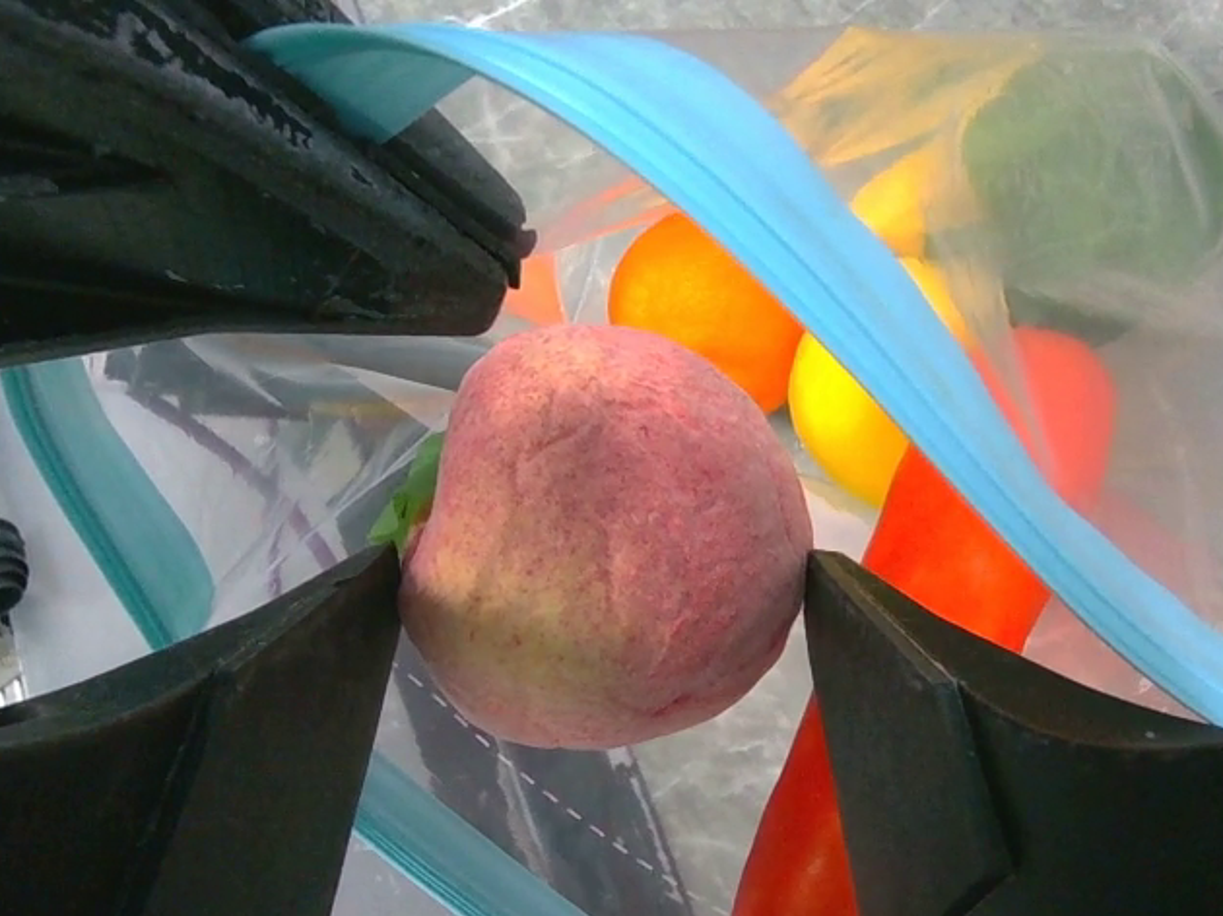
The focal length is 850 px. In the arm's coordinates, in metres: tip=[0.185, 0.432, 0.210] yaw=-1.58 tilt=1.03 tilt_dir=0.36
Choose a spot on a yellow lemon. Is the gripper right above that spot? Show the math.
Yellow lemon: pixel (855, 441)
Where the gripper would land: (605, 567)
Error right in the picture: about 0.006 m
Error up in the picture: about 0.031 m
Picture right, in the arm's axes = (cos(yaw), sin(yaw)) = (cos(-1.58), sin(-1.58)) = (-0.009, -1.000)
Picture up, in the arm's axes = (-sin(yaw), cos(yaw)) = (1.000, -0.009)
Move = error right * picture right + error up * picture up = 0.006 * (-0.009, -1.000) + 0.031 * (1.000, -0.009) = (0.031, -0.006) m
Target = tip + move = (0.185, 0.432) + (0.031, -0.006) = (0.216, 0.426) m
Length of the move = sqrt(0.031^2 + (-0.006)^2) = 0.032 m
Lined up (within 0.02 m)? 0.032 >= 0.02, so no
